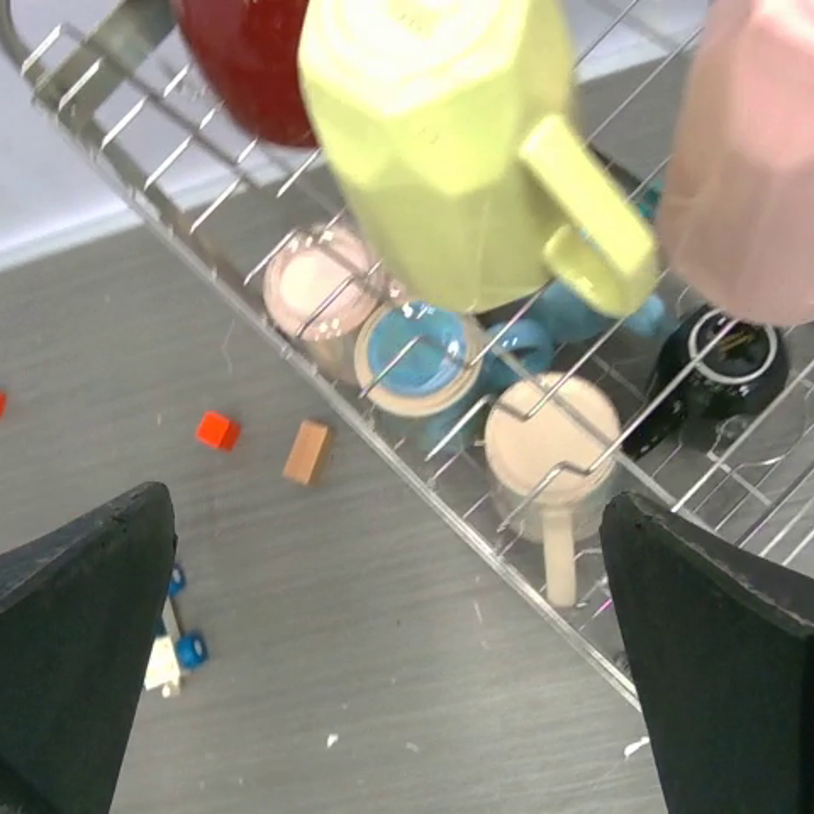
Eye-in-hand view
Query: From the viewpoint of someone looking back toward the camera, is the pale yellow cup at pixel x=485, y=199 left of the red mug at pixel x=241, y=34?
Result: yes
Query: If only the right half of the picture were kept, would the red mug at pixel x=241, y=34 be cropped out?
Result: yes
